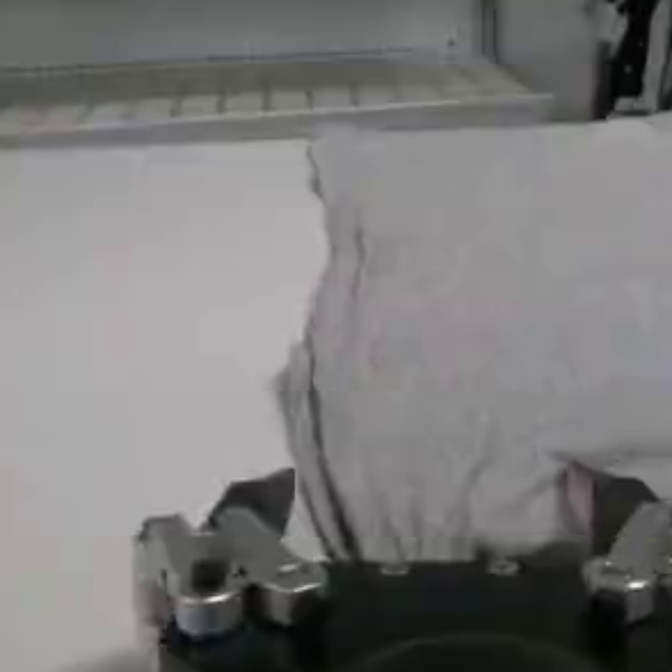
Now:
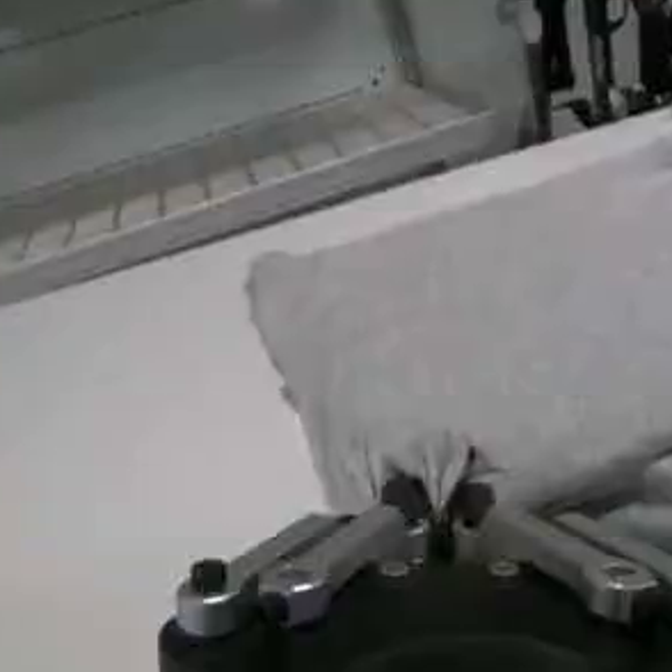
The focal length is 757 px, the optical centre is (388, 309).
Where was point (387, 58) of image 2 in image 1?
[467, 24]
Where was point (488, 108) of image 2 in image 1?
[549, 92]
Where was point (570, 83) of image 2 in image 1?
[637, 92]
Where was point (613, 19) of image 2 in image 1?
out of view
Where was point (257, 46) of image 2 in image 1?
out of view
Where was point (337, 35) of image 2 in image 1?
out of view
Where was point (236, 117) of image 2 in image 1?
[311, 45]
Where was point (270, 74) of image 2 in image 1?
[354, 11]
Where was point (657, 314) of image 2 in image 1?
[623, 273]
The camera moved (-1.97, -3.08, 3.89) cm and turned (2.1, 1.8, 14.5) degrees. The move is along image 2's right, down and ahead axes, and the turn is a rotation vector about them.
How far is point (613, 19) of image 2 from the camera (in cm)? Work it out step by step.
Same point in image 1: out of view, so can't triangulate
Estimated depth: about 106.2 cm
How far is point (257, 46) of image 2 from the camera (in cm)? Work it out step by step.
Same point in image 1: out of view, so can't triangulate
Estimated depth: about 119.5 cm
